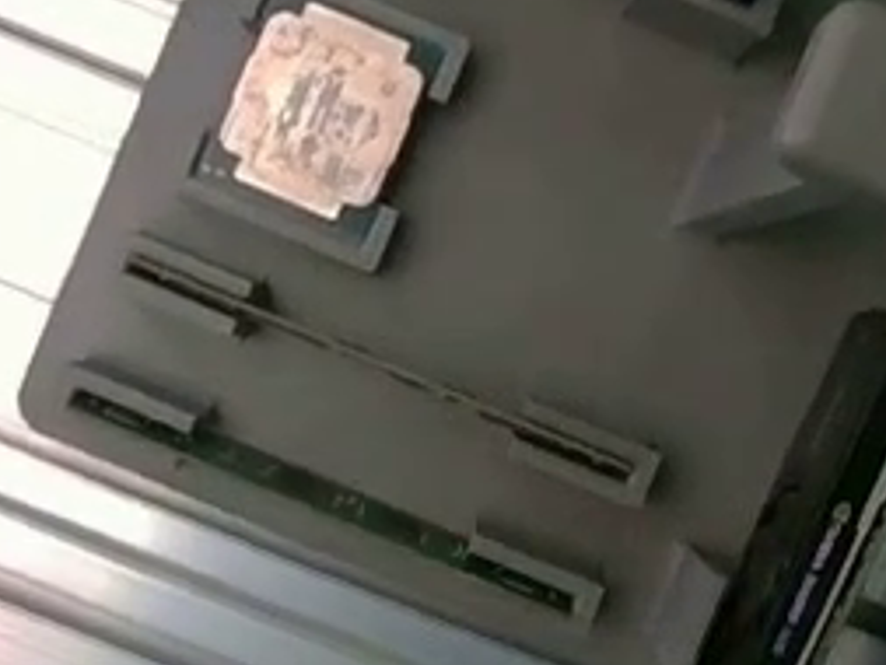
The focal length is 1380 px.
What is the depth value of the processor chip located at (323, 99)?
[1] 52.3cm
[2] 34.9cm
2
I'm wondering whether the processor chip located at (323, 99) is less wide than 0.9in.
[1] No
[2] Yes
1
